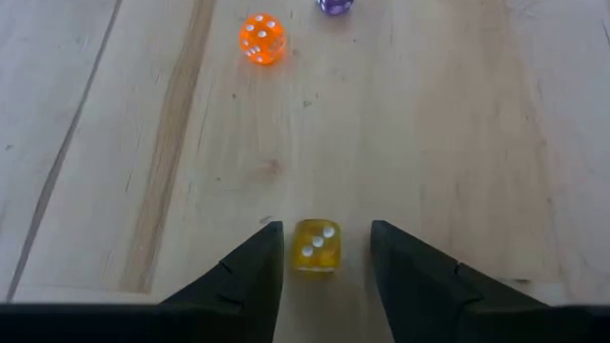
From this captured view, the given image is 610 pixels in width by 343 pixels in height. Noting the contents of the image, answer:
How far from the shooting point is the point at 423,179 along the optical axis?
0.393 ft

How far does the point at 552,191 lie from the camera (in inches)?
4.66

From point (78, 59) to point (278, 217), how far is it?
0.362ft

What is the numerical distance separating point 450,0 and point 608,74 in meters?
0.071

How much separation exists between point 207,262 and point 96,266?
37mm

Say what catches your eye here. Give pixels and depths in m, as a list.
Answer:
- tiny yellow die (317, 243): 0.105 m

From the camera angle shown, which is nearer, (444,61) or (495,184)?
(495,184)

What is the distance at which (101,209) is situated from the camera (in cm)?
11.4

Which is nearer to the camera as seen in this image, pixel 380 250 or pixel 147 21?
pixel 380 250

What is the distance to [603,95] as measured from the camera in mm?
134

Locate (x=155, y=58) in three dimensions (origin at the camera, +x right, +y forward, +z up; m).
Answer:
(-0.063, 0.140, 0.048)

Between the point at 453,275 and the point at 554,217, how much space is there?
7.2 centimetres

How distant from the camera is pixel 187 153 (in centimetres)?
12.3

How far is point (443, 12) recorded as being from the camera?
15.1 centimetres

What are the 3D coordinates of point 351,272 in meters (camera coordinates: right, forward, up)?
(0.015, 0.107, -0.032)

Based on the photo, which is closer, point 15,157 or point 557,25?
point 15,157

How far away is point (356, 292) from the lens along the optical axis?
105mm

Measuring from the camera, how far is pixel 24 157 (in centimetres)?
12.2
